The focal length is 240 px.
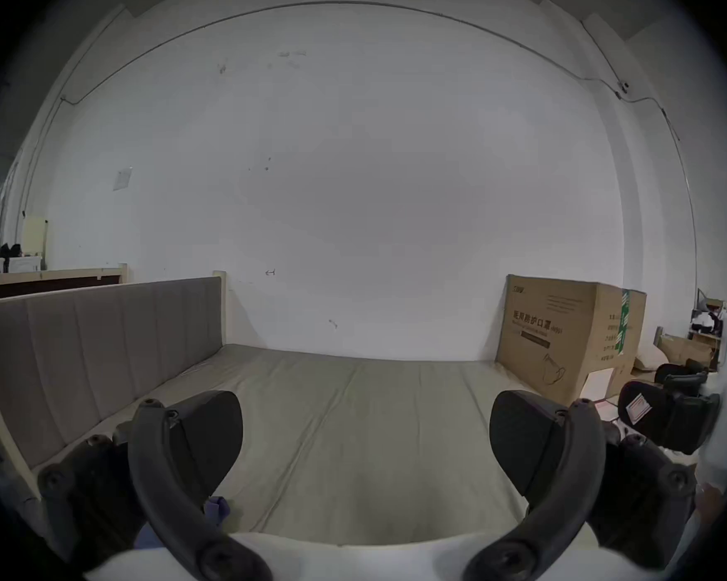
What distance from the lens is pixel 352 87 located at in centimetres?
102.2

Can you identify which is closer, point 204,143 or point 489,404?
point 489,404

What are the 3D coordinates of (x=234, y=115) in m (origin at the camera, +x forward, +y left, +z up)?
(1.002, 0.766, 1.032)

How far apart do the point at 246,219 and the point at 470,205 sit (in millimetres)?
1171

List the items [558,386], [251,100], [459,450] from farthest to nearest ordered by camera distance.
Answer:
[251,100], [558,386], [459,450]

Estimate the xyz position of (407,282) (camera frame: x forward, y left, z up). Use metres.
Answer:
(1.144, -0.215, 0.039)

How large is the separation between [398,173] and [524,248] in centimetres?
82.9

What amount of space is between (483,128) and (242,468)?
1.799 metres

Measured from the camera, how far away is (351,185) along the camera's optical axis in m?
1.088

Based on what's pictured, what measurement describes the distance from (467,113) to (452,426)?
1.571m

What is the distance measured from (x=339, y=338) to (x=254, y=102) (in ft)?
4.764

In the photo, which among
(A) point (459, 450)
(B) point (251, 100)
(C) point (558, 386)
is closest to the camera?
(A) point (459, 450)

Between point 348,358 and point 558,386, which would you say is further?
point 348,358

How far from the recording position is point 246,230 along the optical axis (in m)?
1.086

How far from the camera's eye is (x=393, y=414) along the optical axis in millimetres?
673

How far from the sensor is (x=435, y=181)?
109.6 centimetres

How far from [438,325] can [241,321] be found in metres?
1.025

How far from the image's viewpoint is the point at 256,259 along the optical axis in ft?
3.623

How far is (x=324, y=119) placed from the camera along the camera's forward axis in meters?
1.041

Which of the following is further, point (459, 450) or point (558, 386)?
point (558, 386)

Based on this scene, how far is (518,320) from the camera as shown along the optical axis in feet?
3.403

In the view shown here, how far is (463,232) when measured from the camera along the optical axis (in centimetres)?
112.7

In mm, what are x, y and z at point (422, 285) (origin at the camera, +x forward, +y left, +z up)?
(1148, -291, 25)
